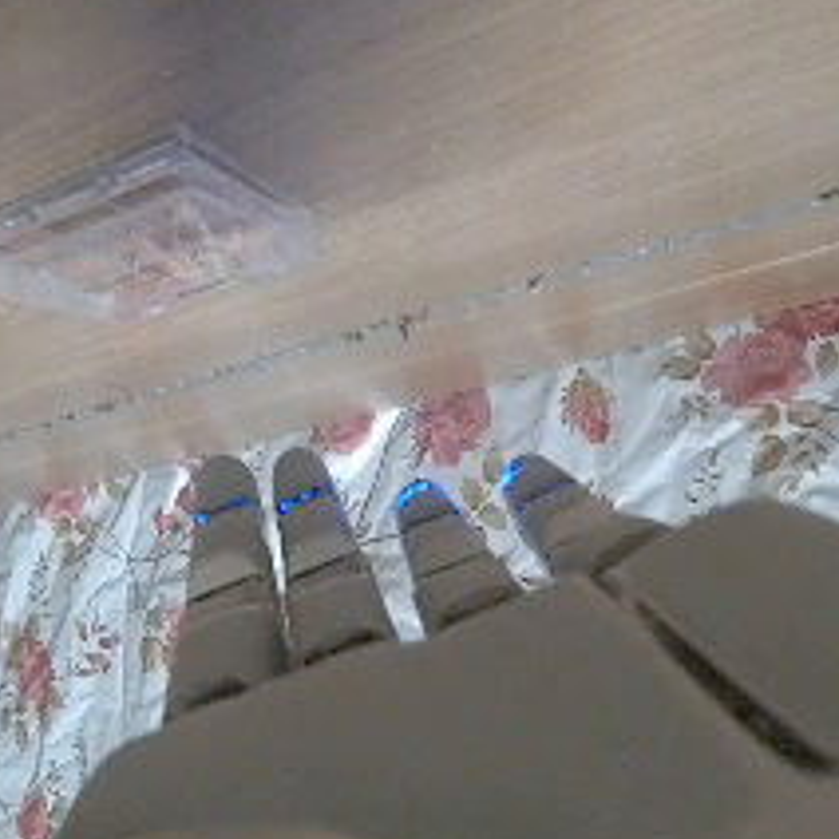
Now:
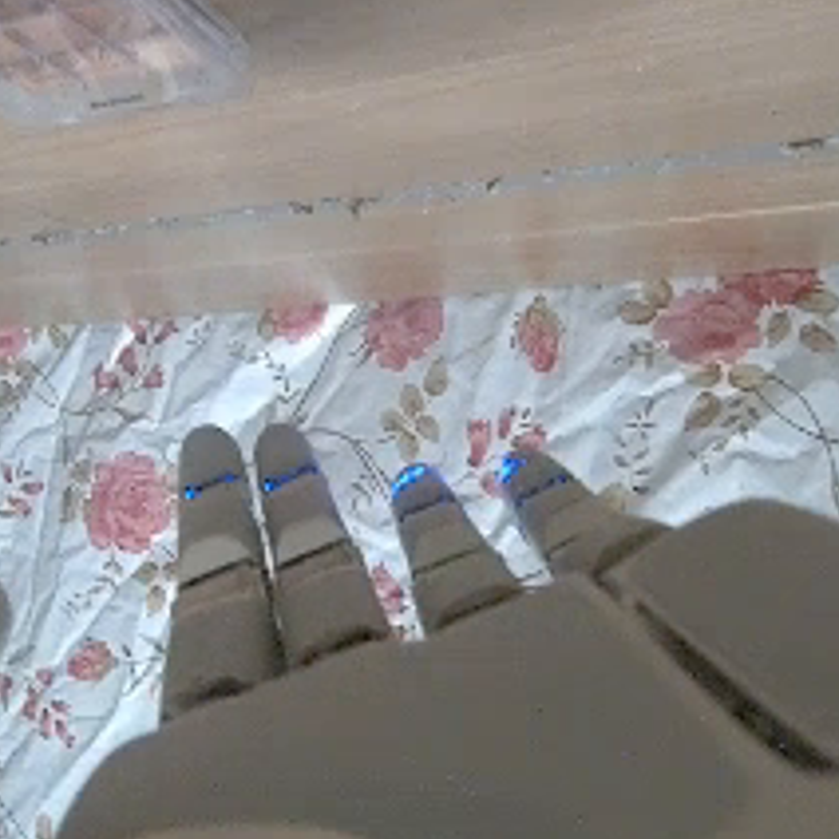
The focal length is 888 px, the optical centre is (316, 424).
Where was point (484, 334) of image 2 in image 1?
[534, 415]
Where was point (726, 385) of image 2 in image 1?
[786, 425]
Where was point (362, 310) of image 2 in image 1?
[408, 413]
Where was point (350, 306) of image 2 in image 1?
[395, 411]
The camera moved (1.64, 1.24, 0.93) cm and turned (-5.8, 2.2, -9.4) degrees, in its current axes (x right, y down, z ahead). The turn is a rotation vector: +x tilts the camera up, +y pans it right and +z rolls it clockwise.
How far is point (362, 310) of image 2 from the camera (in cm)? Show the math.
In image 1: (408, 413)
Lens distortion: small, but non-square pixels can throw off triangulation
Estimated depth ≈ 66.4 cm
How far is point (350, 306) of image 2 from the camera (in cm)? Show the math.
In image 1: (395, 411)
Lens distortion: small, but non-square pixels can throw off triangulation
Estimated depth ≈ 66.9 cm
